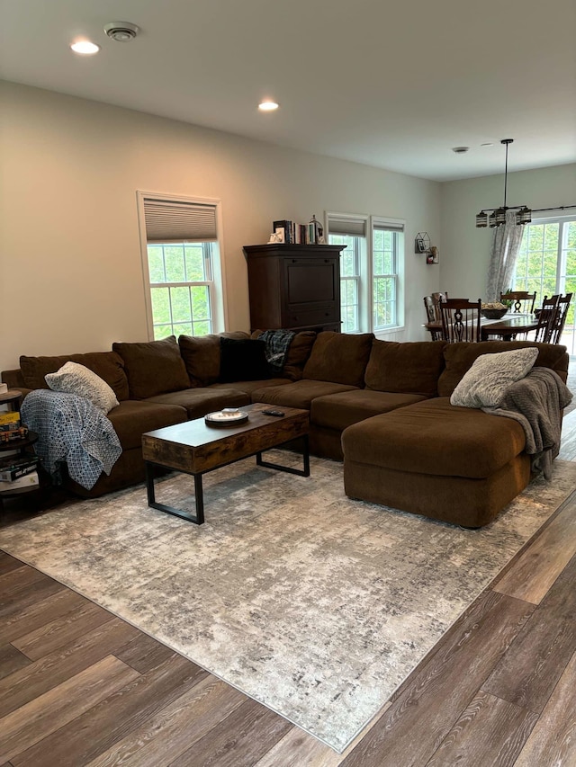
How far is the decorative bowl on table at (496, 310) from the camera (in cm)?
606.6
